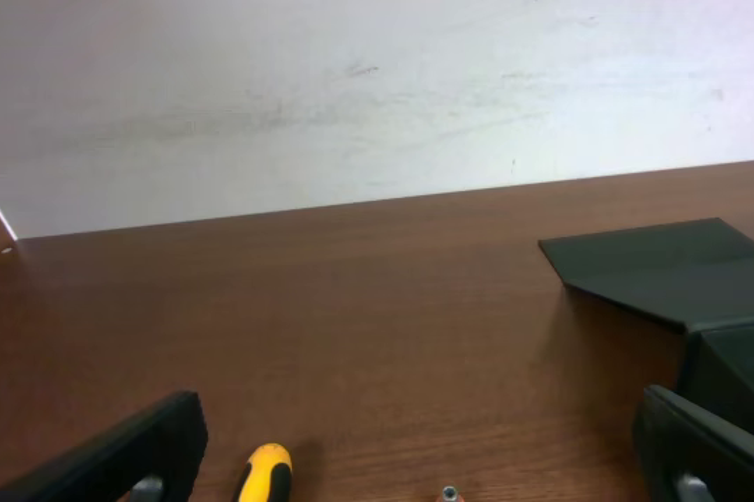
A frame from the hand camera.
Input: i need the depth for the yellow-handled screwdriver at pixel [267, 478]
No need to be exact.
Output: 24 cm
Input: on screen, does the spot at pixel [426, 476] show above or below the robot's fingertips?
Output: Below
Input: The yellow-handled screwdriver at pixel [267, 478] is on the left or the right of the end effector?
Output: Left
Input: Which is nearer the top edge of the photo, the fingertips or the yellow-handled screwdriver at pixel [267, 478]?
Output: The fingertips
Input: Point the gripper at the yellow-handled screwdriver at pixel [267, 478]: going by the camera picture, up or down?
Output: Down
